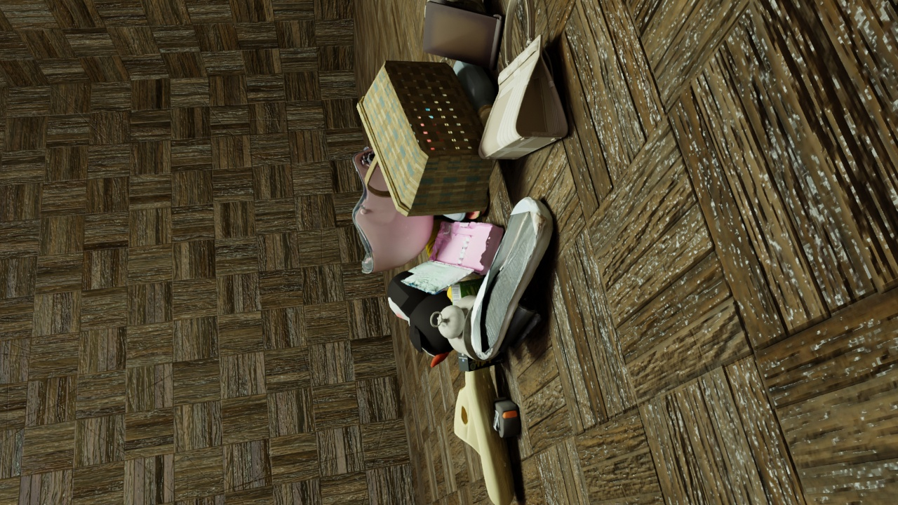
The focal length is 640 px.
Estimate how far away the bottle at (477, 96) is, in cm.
100.6
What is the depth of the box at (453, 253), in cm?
111.1
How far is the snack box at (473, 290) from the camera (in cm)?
108.6
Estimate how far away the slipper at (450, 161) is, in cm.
117.2
